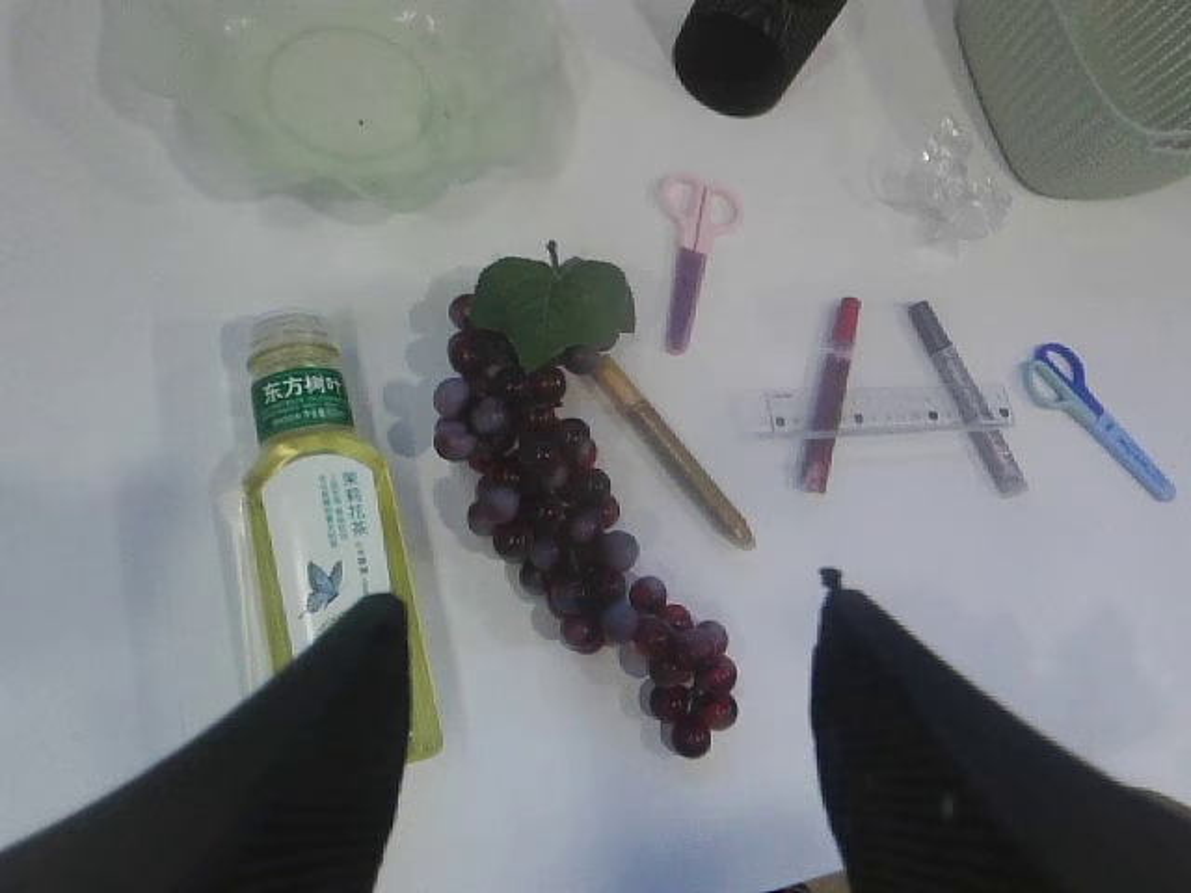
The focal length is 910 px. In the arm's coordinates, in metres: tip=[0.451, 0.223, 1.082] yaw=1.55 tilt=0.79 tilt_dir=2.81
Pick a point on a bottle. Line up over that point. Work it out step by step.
Bottle: pixel (324, 519)
Going straight down, the gripper lands at: (388, 744)
Gap right in the picture ≈ -0.039 m
Gap up in the picture ≈ 0.083 m
Picture right, in the arm's axes = (cos(yaw), sin(yaw)) = (cos(1.55), sin(1.55)) = (0.021, 1.000)
Picture up, in the arm's axes = (-sin(yaw), cos(yaw)) = (-1.000, 0.021)
Move = gap right × picture right + gap up × picture up = -0.039 × (0.021, 1.000) + 0.083 × (-1.000, 0.021) = (-0.084, -0.037) m
Target = tip + move = (0.451, 0.223) + (-0.084, -0.037) = (0.367, 0.186) m
Distance to move = √((-0.084)² + (-0.037)²) = 0.092 m
Lined up before the move (within 0.02 m)? 0.092 ≥ 0.02, so no
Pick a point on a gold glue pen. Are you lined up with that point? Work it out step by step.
Gold glue pen: pixel (609, 376)
Going straight down, the gripper lands at: (388, 744)
Gap right in the picture ≈ 0.097 m
Gap up in the picture ≈ 0.186 m
Picture right, in the arm's axes = (cos(yaw), sin(yaw)) = (cos(1.55), sin(1.55)) = (0.021, 1.000)
Picture up, in the arm's axes = (-sin(yaw), cos(yaw)) = (-1.000, 0.021)
Move = gap right × picture right + gap up × picture up = 0.097 × (0.021, 1.000) + 0.186 × (-1.000, 0.021) = (-0.184, 0.101) m
Target = tip + move = (0.451, 0.223) + (-0.184, 0.101) = (0.267, 0.324) m
Distance to move = √((-0.184)² + 0.101²) = 0.210 m
Lined up (within 0.02 m)? 0.210 ≥ 0.02, so no
